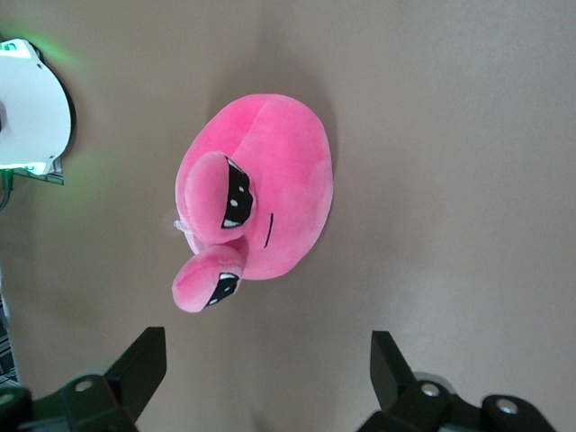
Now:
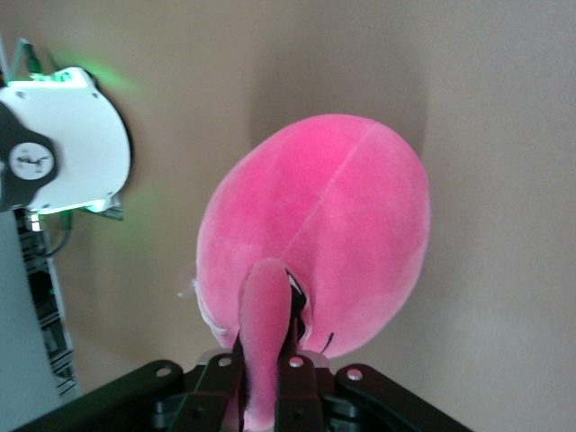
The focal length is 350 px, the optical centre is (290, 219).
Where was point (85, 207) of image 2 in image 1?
[27, 169]
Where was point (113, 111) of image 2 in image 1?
[57, 82]
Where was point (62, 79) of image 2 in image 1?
[7, 48]
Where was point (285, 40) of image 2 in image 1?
[203, 30]
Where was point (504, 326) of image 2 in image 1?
[365, 261]
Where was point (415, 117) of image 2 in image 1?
[297, 96]
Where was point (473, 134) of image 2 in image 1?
[337, 110]
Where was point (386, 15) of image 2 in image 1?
[276, 17]
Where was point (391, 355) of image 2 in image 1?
[288, 294]
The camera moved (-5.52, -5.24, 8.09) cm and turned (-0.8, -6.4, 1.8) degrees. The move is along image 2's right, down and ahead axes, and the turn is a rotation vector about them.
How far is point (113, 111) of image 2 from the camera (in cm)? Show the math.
Same point in image 1: (57, 82)
Lens distortion: small
Without the rotation = (57, 82) rotated by (0.8, 6.4, -1.8) degrees = (105, 92)
Shift in y = 92 - 111 = -19 px
Pixels from centre = 92 - 219 = -127 px
Depth = (focal length · move down - pixels from centre · move ahead) / shift = (350 · (-5.24) - (-127) · 8.09) / (-19) = (-1834 - (-1027.43)) / (-19) = -806.57 / (-19) = 42.5 cm
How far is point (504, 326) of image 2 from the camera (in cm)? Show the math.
Same point in image 1: (365, 261)
Lens distortion: small
Without the rotation = (365, 261) rotated by (0.8, 6.4, -1.8) degrees = (408, 254)
Shift in x = 408 - 504 = -96 px
Pixels from centre = 408 - 290 = 118 px
Depth = (focal length · move right - pixels from centre · move ahead) / shift = (350 · (-5.52) - 118 · 8.09) / (-96) = (-1932 - 954.62) / (-96) = -2886.62 / (-96) = 30.1 cm
